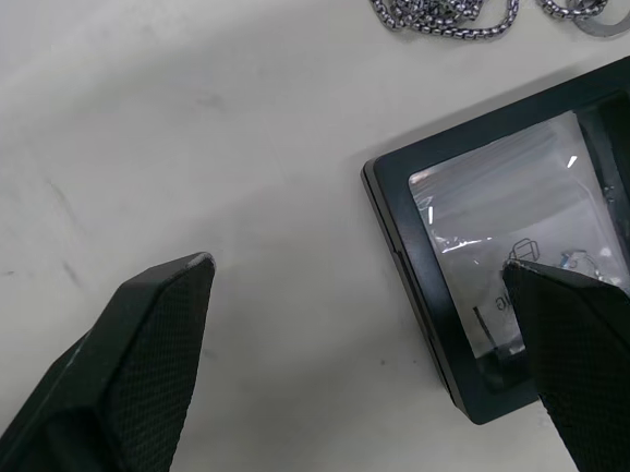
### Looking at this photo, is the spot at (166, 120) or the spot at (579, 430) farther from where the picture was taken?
The spot at (166, 120)

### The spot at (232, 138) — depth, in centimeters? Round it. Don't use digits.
Eleven centimetres

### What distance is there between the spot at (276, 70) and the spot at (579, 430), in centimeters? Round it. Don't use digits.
Eleven centimetres

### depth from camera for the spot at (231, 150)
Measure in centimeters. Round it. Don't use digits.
Eleven centimetres

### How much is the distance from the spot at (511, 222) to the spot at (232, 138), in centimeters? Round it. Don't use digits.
Eight centimetres

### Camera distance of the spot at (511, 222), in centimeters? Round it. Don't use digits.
Eleven centimetres

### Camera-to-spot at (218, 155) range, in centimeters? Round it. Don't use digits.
Eleven centimetres

